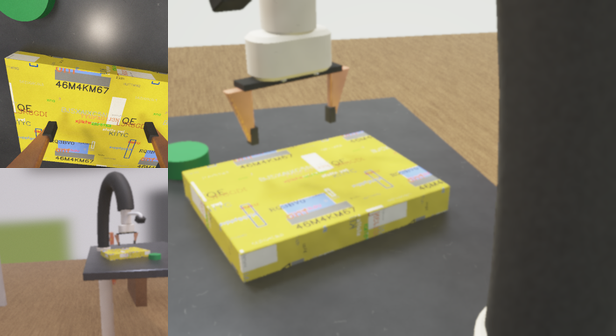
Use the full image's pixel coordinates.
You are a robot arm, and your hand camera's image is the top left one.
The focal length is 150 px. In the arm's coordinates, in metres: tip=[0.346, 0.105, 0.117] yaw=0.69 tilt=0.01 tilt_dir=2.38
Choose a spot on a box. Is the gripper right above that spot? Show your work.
Box: pixel (96, 108)
Going straight down, the gripper lands at: (100, 103)
Offset right in the picture: about -0.006 m
Offset up in the picture: about -0.007 m
Picture right, in the arm's axes = (cos(yaw), sin(yaw)) = (cos(0.69), sin(0.69)) = (0.771, 0.637)
Picture up, in the arm's axes = (-sin(yaw), cos(yaw)) = (-0.637, 0.771)
Move = offset right * picture right + offset up * picture up = -0.006 * (0.771, 0.637) + (-0.007) * (-0.637, 0.771) = (0.000, -0.009) m
Goal = tip + move = (0.346, 0.105) + (0.000, -0.009) = (0.346, 0.096) m
Distance to move = sqrt(0.000^2 + (-0.009)^2) = 0.009 m
Lined up (within 0.02 m)? 0.009 < 0.02, so yes
